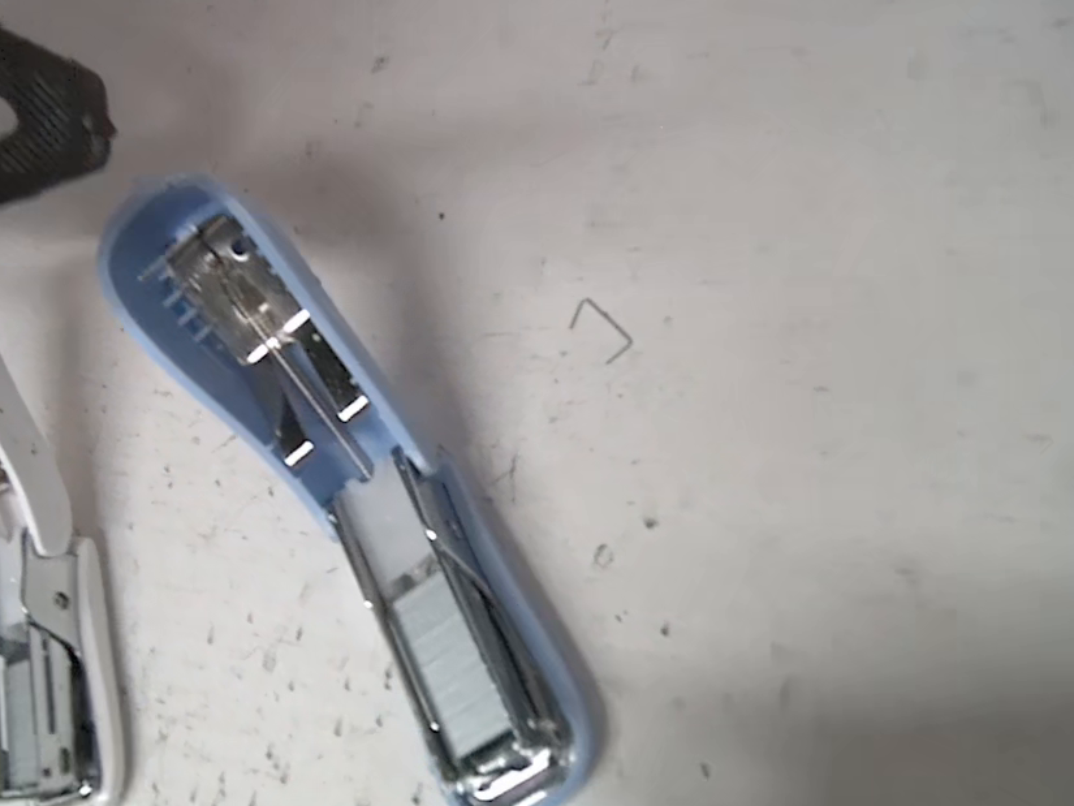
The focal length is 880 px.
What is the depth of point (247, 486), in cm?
18.3
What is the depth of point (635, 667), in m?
0.140
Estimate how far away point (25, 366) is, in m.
0.223
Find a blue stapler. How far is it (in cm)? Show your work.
Pixel: (216, 296)
Edge pixels: (149, 186), (565, 796)
Size in the image = sqrt((565 - 149)^2 + (796 - 186)^2) = 738 px
Real size: about 10.7 cm
Depth = focal length * real size / size in the image = 880 * 10.7 / 738 = 12.8 cm
